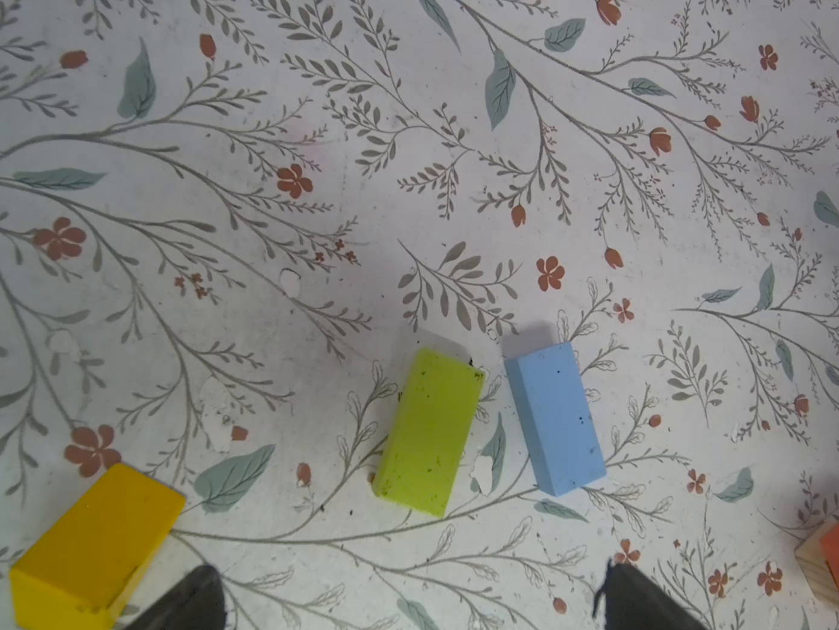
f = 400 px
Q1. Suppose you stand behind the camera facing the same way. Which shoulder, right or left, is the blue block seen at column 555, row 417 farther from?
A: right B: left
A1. B

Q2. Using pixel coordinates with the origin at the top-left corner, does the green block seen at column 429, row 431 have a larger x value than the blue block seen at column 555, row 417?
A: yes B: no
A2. B

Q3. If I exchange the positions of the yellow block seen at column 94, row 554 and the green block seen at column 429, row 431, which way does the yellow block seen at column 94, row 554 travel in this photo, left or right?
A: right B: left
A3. A

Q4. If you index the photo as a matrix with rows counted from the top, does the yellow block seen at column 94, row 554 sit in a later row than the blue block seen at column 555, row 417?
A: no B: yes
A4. B

